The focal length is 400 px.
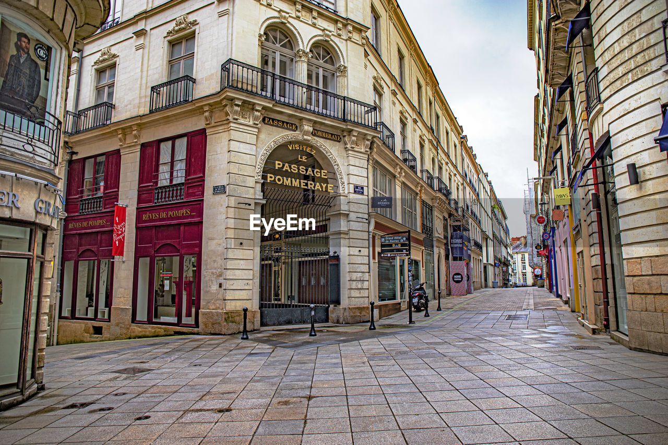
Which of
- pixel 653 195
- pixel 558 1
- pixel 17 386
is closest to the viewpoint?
pixel 17 386

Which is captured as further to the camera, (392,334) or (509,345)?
(392,334)

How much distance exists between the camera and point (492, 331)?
12.0 m

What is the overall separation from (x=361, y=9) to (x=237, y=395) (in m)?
17.0

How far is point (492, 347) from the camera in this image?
9.22 m

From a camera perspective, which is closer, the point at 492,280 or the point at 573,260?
the point at 573,260

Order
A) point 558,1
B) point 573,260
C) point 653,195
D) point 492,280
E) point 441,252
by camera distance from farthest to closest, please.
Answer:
1. point 492,280
2. point 441,252
3. point 573,260
4. point 558,1
5. point 653,195

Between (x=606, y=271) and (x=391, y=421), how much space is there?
877cm

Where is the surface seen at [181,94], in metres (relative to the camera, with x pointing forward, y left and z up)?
(14.61, 5.49, 4.61)

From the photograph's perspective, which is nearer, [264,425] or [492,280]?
[264,425]

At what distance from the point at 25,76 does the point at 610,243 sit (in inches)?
501

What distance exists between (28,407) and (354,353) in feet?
19.2

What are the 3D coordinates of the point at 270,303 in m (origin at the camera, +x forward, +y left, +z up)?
(14.35, 2.25, -2.87)

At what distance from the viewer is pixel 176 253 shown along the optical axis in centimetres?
1398

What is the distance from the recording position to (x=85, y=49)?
18.2 metres

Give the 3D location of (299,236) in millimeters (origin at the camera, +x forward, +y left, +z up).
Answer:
(16734, 1413, -561)

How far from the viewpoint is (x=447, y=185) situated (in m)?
33.2

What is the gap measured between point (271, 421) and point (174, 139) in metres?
12.4

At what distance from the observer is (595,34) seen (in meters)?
9.79

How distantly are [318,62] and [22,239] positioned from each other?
12873 mm

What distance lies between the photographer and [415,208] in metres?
25.0

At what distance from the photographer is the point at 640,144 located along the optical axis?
838cm

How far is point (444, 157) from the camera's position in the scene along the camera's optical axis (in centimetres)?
3319
